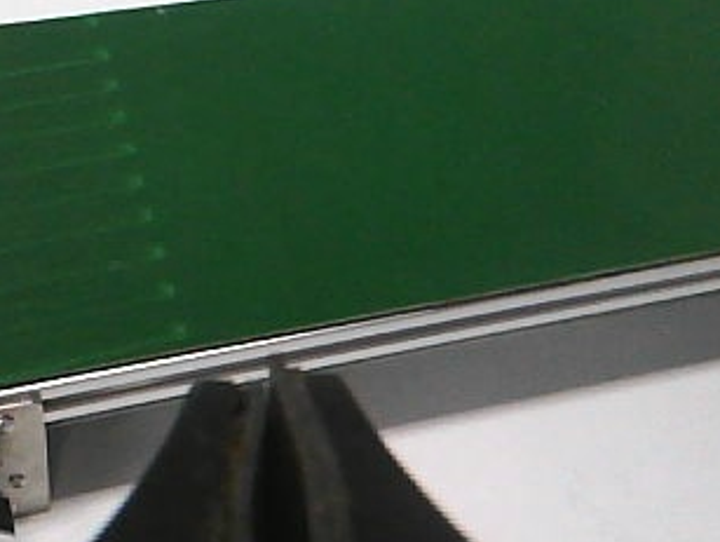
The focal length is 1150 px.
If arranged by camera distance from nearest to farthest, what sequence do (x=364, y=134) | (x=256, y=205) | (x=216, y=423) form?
1. (x=216, y=423)
2. (x=256, y=205)
3. (x=364, y=134)

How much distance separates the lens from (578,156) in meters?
0.394

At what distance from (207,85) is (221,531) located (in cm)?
31.8

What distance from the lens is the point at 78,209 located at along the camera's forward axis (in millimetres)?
353

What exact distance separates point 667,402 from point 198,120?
0.635 ft

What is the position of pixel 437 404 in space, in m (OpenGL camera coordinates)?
(0.026, -0.045, -0.398)

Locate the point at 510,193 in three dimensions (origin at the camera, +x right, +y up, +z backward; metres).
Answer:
(0.049, 0.025, -0.380)

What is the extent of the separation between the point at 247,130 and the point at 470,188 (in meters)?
0.076

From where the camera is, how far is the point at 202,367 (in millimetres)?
332

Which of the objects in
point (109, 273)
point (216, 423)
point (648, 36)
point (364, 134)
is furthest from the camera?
point (648, 36)

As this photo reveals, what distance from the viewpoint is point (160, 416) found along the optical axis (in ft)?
1.150

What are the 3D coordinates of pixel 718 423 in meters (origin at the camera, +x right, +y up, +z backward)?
(0.124, -0.052, -0.422)

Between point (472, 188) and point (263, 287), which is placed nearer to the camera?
point (263, 287)

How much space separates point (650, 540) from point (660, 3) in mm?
198

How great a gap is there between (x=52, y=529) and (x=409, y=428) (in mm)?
124

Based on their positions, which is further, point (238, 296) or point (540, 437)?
point (540, 437)

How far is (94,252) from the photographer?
34.5cm

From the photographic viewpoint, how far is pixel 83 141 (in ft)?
1.211

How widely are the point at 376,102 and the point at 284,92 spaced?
0.032 meters

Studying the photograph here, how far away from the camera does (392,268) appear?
35.6 cm

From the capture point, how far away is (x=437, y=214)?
1.218ft

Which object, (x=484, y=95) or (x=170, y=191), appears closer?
(x=170, y=191)

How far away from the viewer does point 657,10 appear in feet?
1.459
